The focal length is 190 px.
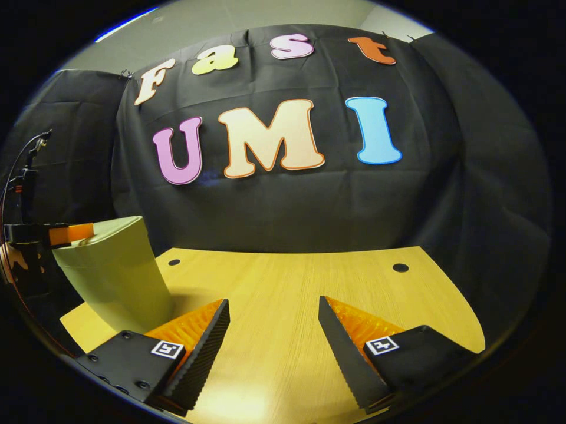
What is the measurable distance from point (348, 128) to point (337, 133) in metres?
0.049

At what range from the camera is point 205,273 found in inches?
22.91

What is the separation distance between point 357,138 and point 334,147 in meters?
0.099

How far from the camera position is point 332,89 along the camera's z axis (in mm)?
568

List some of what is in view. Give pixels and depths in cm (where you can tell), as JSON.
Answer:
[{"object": "wood counter", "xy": [285, 294], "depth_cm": 47.1}, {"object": "black cloth", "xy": [308, 200], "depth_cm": 67.3}, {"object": "pale wall", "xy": [226, 15]}]

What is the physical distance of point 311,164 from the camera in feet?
2.118

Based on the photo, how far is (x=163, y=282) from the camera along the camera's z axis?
385 mm

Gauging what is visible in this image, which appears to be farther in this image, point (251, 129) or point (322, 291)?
point (251, 129)

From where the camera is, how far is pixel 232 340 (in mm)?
307

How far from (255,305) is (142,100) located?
1.254 m

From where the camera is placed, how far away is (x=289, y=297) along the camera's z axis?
45.9cm

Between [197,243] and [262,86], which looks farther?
[197,243]

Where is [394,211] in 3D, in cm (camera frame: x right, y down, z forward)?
(42.1, -0.6, 62.4)

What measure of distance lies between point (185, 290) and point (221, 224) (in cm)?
34.8

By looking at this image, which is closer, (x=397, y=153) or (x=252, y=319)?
(x=252, y=319)

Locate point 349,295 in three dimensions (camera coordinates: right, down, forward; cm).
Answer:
(18.1, 25.1, 43.7)

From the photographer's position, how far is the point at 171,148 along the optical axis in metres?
0.691

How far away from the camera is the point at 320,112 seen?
597mm
